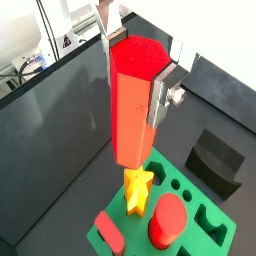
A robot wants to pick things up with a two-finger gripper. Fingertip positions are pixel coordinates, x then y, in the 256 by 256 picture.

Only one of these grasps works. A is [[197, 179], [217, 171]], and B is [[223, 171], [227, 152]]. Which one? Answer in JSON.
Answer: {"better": "A", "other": "misses"}

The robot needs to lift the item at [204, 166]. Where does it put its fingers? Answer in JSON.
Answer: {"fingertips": [[211, 192], [216, 167]]}

